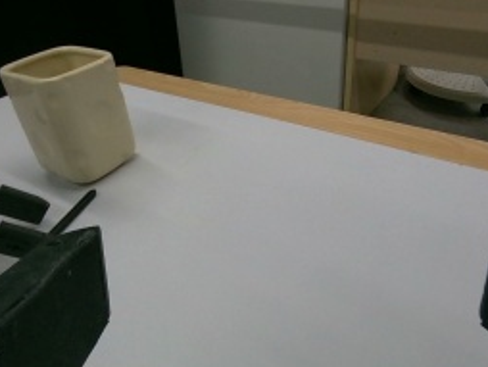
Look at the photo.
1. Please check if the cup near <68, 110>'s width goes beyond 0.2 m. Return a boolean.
false
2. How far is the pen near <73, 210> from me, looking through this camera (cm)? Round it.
About 37 cm from the camera.
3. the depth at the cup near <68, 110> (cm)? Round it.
Roughly 35 cm.
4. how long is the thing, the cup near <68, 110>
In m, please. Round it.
0.14 m.
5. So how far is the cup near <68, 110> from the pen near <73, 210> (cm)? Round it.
Approximately 9 cm.
